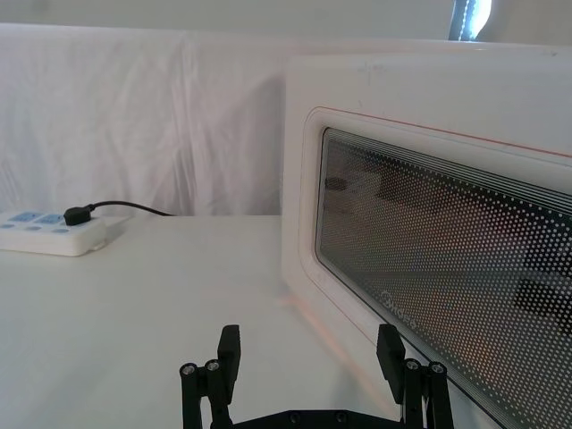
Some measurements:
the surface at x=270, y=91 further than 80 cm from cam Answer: no
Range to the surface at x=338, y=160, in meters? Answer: around 0.288 m
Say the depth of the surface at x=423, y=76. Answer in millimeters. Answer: around 193 mm
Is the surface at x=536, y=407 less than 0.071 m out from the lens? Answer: no
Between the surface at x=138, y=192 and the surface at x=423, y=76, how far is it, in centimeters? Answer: around 59.4 cm
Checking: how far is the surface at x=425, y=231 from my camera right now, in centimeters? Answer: around 21.5 cm
